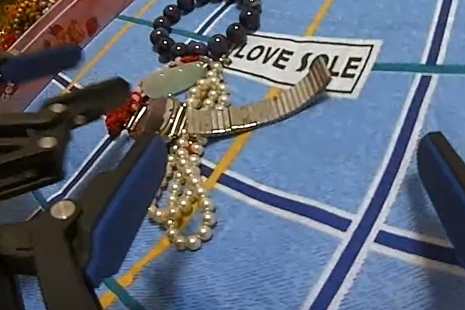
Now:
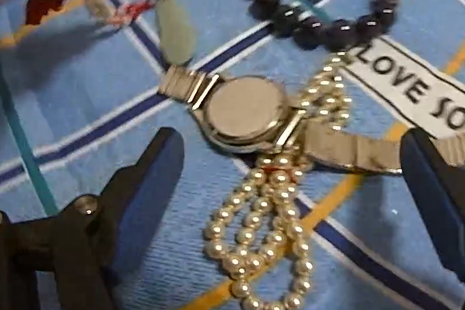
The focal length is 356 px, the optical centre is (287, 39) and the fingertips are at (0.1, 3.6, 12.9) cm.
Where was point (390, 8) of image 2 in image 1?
[251, 10]
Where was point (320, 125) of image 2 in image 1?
[204, 111]
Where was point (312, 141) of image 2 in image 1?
[192, 123]
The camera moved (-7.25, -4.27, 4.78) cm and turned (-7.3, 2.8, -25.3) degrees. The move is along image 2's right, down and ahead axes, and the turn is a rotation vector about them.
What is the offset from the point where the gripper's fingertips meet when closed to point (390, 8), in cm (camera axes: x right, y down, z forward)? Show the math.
Same point in image 1: (251, 10)
Lens distortion: small
With the camera's turn undone = (251, 10) rotated by (7.3, -2.8, 25.3) degrees = (259, -52)
Shift in x = 259 - 390 = -131 px
Pixels from centre = 259 - 287 = -28 px
Depth = (focal length * move right - pixels from centre * move ahead) / shift = (356 * (-7.25) - (-28) * 4.78) / (-131) = (-2581 - (-133.84)) / (-131) = -2447.16 / (-131) = 18.7 cm
Right of the camera = (x - centre x) * depth / focal length = (390 - 287) * 18.7 / 356 = 5.4 cm
Down from the camera = (y - centre y) * depth / focal length = (8 - 39) * 18.7 / 356 = -1.6 cm
From the fingertips = (right, down, depth) - fingertips = (5.4, -1.6, 18.7) - (0.1, 3.6, 12.9) = (5.3, -5.2, 5.8) cm
Would closing now pinch that exact spot? no
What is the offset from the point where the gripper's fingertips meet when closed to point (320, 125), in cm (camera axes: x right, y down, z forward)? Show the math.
Same point in image 1: (204, 111)
Lens distortion: small
With the camera's turn undone = (204, 111) rotated by (7.3, -2.8, 25.3) degrees = (174, 21)
Shift in x = 174 - 320 = -146 px
Pixels from centre = 174 - 287 = -113 px
Depth = (focal length * move right - pixels from centre * move ahead) / shift = (356 * (-7.25) - (-113) * 4.78) / (-146) = (-2581 - (-540.14)) / (-146) = -2040.86 / (-146) = 14.0 cm
Right of the camera = (x - centre x) * depth / focal length = (320 - 287) * 14.0 / 356 = 1.3 cm
Down from the camera = (y - centre y) * depth / focal length = (125 - 39) * 14.0 / 356 = 3.4 cm
From the fingertips = (right, down, depth) - fingertips = (1.3, 3.4, 14.0) - (0.1, 3.6, 12.9) = (1.2, -0.2, 1.1) cm
Would closing now pinch that exact spot? maybe
